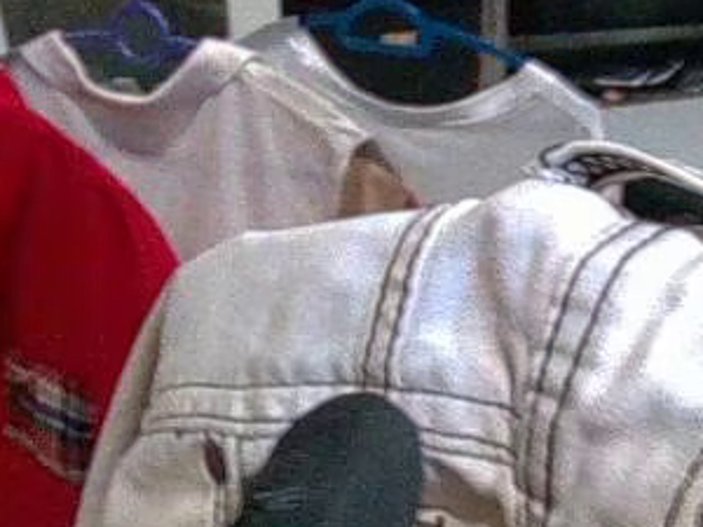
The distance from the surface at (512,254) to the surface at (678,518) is 1.9 in.
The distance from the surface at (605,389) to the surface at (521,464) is 0.7 in.
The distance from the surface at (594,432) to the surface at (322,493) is 2.2 in.
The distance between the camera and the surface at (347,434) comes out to 3.6 in.
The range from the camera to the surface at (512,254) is 5.7 in.
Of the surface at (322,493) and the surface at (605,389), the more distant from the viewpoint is the surface at (605,389).
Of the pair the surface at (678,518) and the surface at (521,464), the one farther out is the surface at (521,464).
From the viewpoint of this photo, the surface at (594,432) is 4.8 in away.
